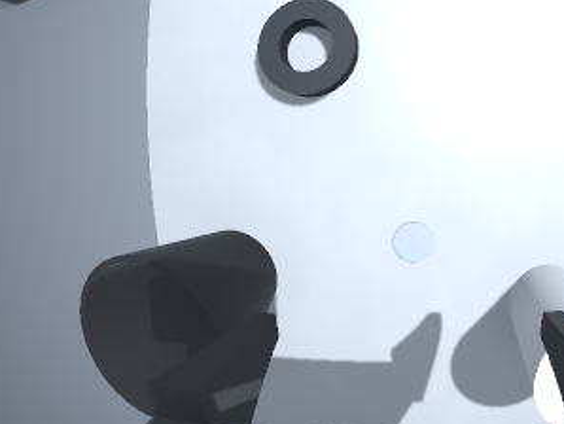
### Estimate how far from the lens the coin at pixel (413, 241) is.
~245 mm.

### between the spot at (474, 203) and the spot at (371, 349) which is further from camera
The spot at (371, 349).

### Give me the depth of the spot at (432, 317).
~252 mm.

